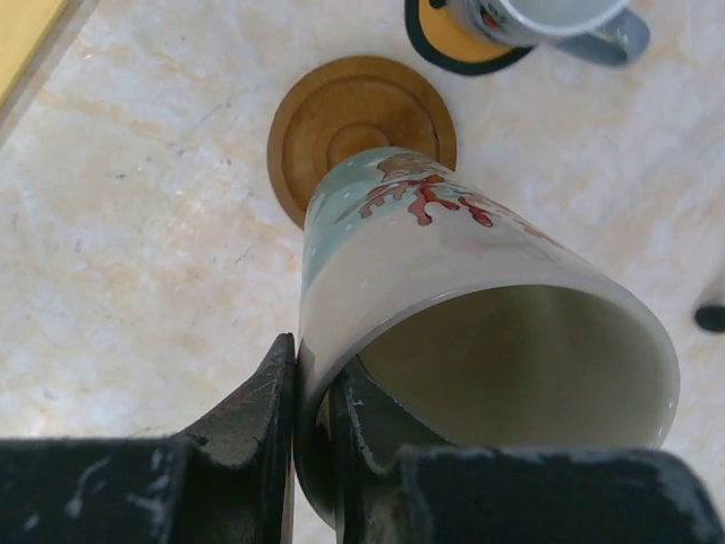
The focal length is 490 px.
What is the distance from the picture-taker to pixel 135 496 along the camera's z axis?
0.099ft

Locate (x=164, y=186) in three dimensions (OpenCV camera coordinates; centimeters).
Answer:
(-11.8, -5.1, 28.5)

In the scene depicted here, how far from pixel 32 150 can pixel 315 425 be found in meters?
0.26

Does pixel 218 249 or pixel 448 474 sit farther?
pixel 218 249

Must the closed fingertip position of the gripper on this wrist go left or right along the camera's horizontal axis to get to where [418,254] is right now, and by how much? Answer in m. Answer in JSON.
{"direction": "right", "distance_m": 0.027}

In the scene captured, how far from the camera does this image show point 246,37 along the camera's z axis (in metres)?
0.27

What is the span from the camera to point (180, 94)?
27.2cm

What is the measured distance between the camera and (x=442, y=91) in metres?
0.29

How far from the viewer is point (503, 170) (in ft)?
1.00

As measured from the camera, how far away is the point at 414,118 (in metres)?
0.28

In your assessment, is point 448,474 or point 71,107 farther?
point 71,107

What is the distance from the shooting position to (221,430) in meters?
0.08

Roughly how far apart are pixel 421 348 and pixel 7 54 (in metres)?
0.27

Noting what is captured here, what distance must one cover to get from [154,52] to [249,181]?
8.7 cm

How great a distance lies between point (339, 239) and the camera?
0.473ft

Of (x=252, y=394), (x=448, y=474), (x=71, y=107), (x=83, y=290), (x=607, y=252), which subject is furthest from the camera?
(x=607, y=252)

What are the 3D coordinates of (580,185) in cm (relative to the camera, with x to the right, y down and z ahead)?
(13.5, -5.4, 31.3)

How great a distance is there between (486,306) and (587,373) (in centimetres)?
4.5

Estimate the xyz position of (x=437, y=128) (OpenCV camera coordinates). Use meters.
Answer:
(0.043, -0.082, 0.285)

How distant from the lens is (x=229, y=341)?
0.32 meters

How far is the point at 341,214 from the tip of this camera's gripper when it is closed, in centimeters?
4.2

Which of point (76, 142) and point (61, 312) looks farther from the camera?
point (61, 312)

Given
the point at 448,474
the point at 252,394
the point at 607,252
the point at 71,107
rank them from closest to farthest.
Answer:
the point at 448,474 < the point at 252,394 < the point at 71,107 < the point at 607,252

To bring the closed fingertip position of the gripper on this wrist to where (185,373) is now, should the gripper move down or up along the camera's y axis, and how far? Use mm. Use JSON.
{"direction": "down", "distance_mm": 46}

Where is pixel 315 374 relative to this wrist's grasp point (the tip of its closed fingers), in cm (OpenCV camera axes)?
(0.4, 0.1, -4.1)

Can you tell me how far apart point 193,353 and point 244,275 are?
0.06 metres

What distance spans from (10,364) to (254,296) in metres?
0.17
